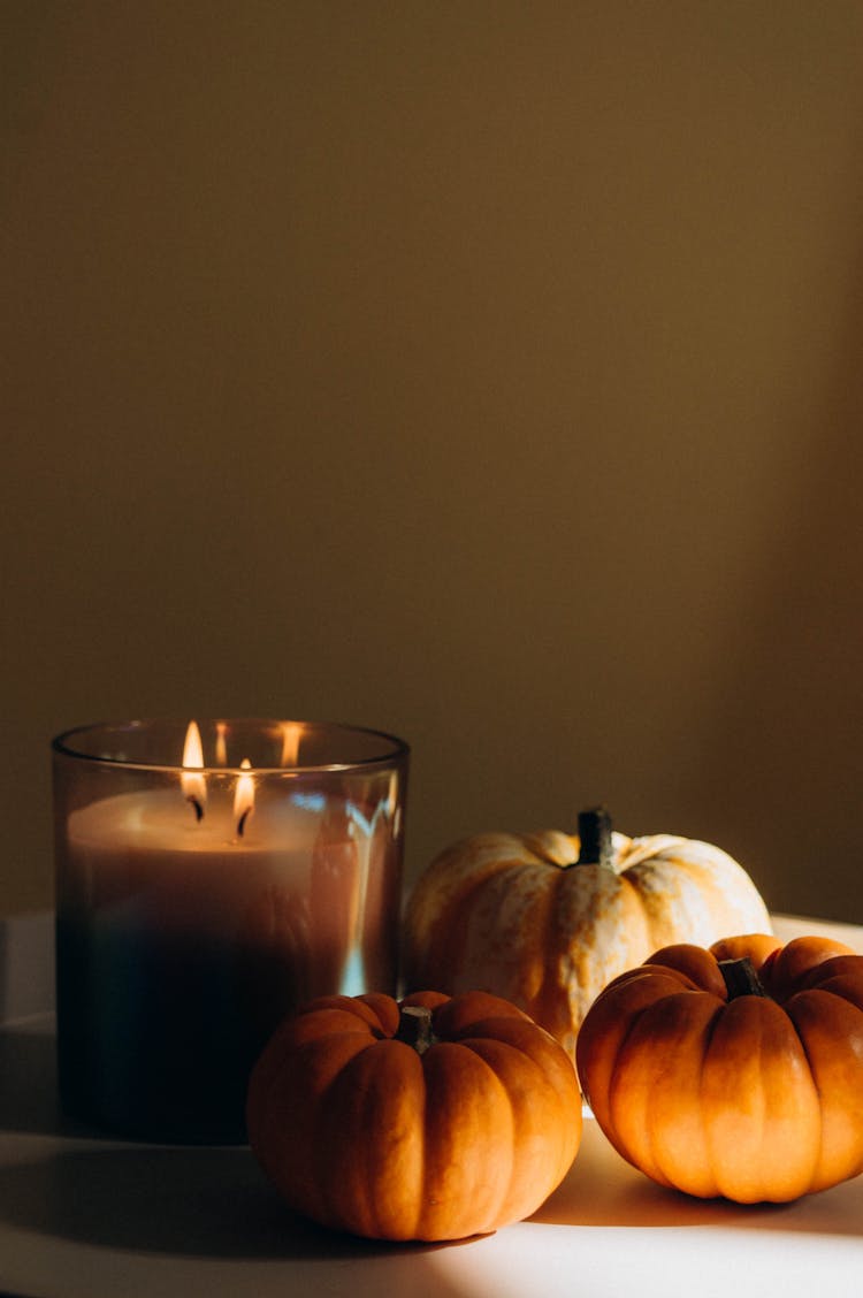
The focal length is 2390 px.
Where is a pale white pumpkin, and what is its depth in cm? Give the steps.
Location: (567, 913)
Opposite edges: (404, 939), (754, 884)
Apparent size = sqrt((754 - 404)^2 + (939 - 884)^2) = 354 px
Real size ≈ 9.6 cm
Distance = focal length * real size / apparent size = 2390 * 9.6 / 354 = 64.8 cm
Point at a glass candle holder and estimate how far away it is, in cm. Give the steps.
Location: (212, 903)
Opposite edges: (99, 1125), (308, 724)
Apparent size = sqrt((308 - 99)^2 + (1125 - 724)^2) = 452 px
Real size ≈ 11.0 cm
Distance = focal length * real size / apparent size = 2390 * 11.0 / 452 = 58.2 cm
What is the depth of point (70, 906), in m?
0.59
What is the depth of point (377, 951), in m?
0.60
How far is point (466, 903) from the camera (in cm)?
65.5
